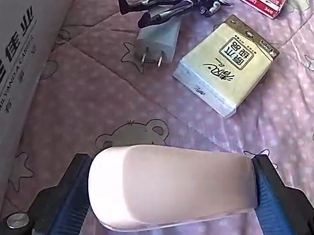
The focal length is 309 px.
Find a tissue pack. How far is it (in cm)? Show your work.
Pixel: (227, 66)
Edge pixels: (199, 42), (255, 86)
Apparent size = sqrt((255 - 199)^2 + (86 - 42)^2) = 71 px
Actual size: about 5.3 cm
Distance = focal length * actual size / apparent size = 309 * 5.3 / 71 = 23.1 cm
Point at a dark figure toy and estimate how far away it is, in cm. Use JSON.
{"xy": [171, 3], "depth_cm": 25.7}
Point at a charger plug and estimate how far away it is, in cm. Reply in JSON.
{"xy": [157, 44], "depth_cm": 23.5}
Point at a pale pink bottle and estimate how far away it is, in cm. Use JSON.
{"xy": [161, 206], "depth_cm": 7.7}
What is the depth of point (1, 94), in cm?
14.2
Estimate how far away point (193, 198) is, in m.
0.082
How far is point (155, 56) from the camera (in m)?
0.244
